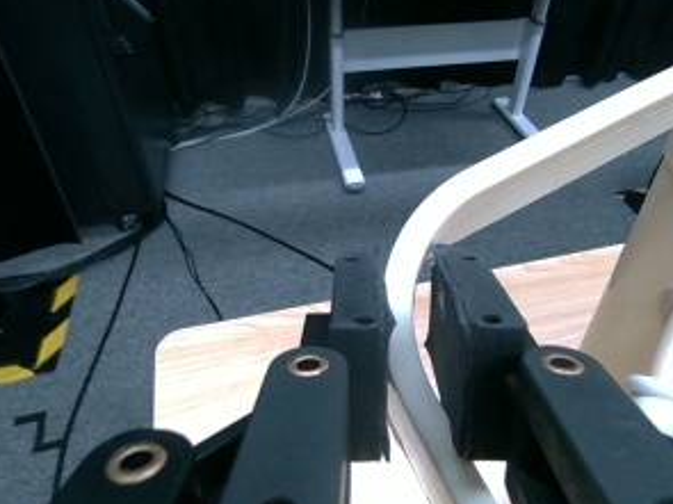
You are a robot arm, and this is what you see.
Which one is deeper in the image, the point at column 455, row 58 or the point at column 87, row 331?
point at column 455, row 58
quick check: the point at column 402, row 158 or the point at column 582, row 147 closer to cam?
point at column 582, row 147
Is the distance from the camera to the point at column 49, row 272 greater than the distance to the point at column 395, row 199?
Nope
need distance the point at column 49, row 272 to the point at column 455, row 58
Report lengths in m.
1.53
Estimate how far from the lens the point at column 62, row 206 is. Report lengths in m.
1.24
